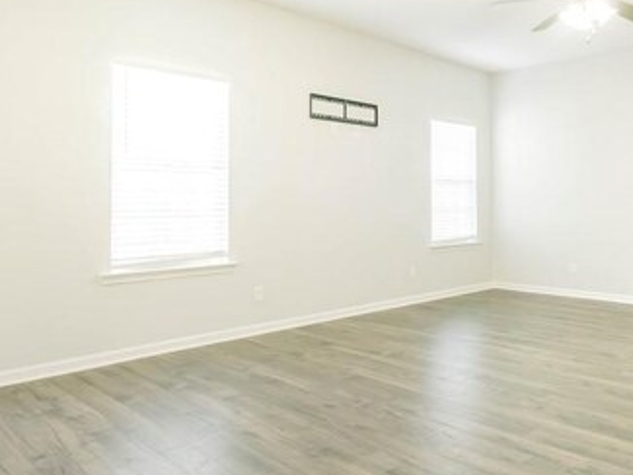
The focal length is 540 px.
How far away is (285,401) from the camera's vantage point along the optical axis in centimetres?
325

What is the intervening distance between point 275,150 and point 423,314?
2.28 meters

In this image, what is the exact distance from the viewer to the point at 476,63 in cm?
671

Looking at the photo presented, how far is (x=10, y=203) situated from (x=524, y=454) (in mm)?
3401

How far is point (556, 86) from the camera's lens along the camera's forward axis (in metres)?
6.55

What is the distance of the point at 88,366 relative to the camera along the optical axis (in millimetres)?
4045

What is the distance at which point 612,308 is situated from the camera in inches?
227

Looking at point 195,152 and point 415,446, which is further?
point 195,152

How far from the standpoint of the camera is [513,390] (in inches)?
130

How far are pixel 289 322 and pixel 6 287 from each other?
2295 mm

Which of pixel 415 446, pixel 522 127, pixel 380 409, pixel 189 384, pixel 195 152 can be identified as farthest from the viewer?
pixel 522 127

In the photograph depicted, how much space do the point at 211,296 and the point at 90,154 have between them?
57.6 inches

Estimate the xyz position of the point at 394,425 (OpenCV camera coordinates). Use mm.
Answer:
(419, 962, 2853)

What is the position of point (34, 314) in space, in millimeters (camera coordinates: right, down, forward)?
(-1832, 488, 3854)

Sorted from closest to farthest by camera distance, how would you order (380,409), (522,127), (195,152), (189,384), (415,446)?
1. (415,446)
2. (380,409)
3. (189,384)
4. (195,152)
5. (522,127)

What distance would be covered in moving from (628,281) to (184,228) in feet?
16.3

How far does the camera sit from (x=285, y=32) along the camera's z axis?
5009 millimetres

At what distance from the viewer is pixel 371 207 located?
19.2ft

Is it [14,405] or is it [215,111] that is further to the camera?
[215,111]

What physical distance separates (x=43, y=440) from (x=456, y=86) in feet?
19.1

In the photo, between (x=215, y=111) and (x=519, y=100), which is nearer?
(x=215, y=111)

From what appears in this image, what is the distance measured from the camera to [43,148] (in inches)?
151

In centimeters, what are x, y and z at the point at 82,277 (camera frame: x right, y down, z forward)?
(-161, 26, 404)
